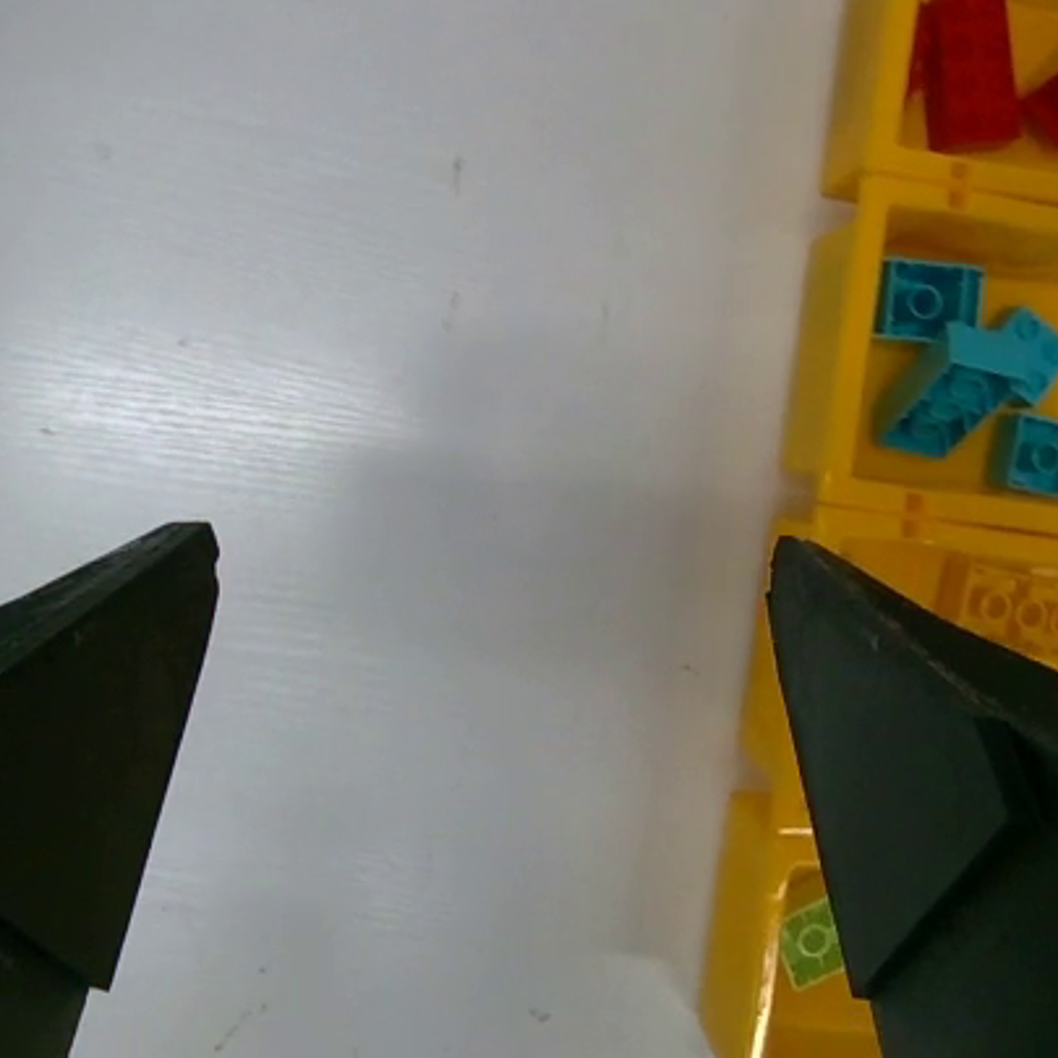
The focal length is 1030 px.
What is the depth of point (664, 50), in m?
0.438
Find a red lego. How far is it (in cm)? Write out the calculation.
Location: (973, 66)
Endpoints: (929, 74), (1012, 69)
Size in the image = √((1012 - 929)² + (74 - 69)²) = 83 px
Physical size ≈ 3.5 cm
Distance from the camera = focal length · physical size / size in the image = 1030 · 3.5 / 83 = 43.4 cm
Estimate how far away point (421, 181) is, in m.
0.428
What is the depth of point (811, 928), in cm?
42.3
